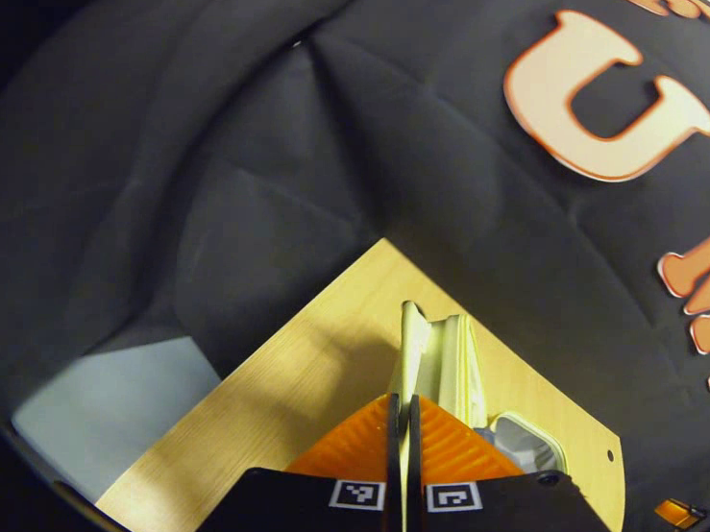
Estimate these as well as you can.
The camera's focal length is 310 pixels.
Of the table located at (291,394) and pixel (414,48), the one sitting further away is pixel (414,48).
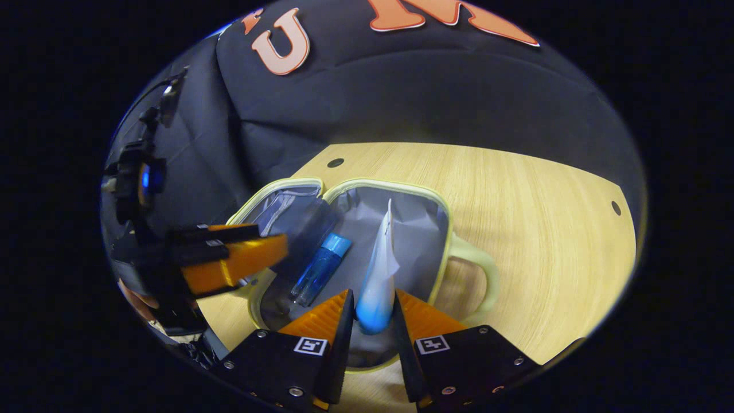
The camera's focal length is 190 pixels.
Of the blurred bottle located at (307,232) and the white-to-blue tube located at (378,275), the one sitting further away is the blurred bottle.
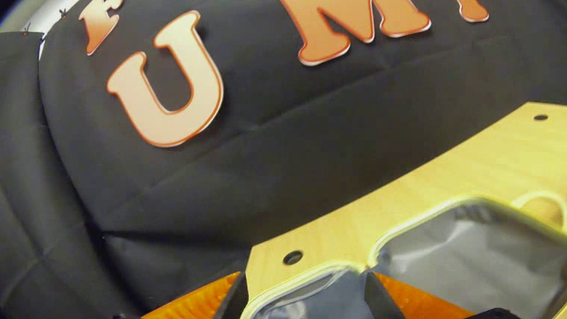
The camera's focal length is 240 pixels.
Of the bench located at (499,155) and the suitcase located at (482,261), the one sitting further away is the bench.
